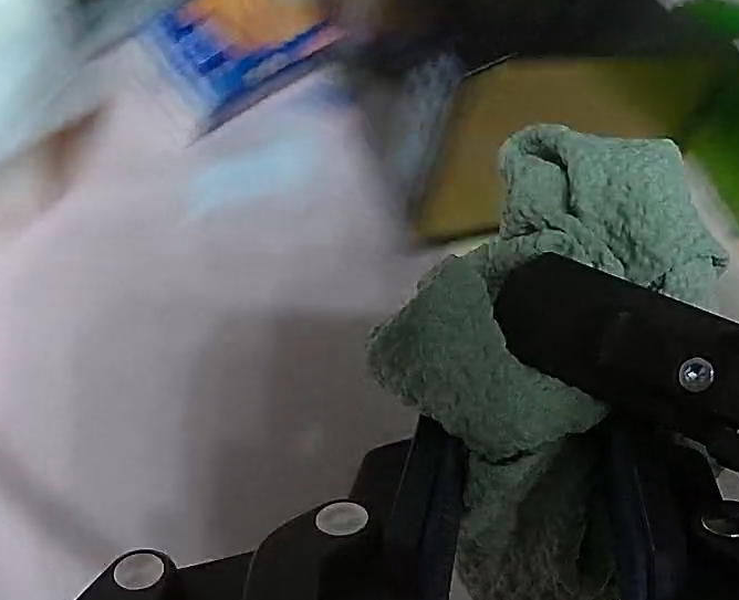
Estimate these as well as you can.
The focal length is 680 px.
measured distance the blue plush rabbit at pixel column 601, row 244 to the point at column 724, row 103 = not in view
camera range to the point at column 351, row 222 = 10 inches
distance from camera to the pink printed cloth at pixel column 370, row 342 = no pink printed cloth visible
green cloth pixel = column 465, row 356
the point at column 519, row 209 camera distance = 5 inches
